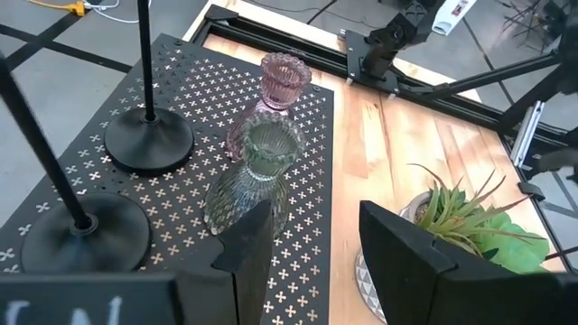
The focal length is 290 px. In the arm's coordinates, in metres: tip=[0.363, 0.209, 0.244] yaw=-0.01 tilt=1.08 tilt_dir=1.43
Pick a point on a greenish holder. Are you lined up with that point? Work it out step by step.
Greenish holder: pixel (257, 181)
Where the gripper would land, going straight down: (263, 305)
Gap right in the picture ≈ -0.019 m
Gap up in the picture ≈ 0.058 m
Picture right, in the arm's axes = (cos(yaw), sin(yaw)) = (cos(-0.01), sin(-0.01)) = (1.000, -0.010)
Picture up, in the arm's axes = (-sin(yaw), cos(yaw)) = (0.010, 1.000)
Move = gap right * picture right + gap up * picture up = -0.019 * (1.000, -0.010) + 0.058 * (0.010, 1.000) = (-0.018, 0.058) m
New position = tip + move = (0.363, 0.209) + (-0.018, 0.058) = (0.345, 0.267) m
Distance to move = sqrt((-0.018)^2 + 0.058^2) = 0.061 m
Lined up (within 0.02 m)? 0.061 >= 0.02, so no
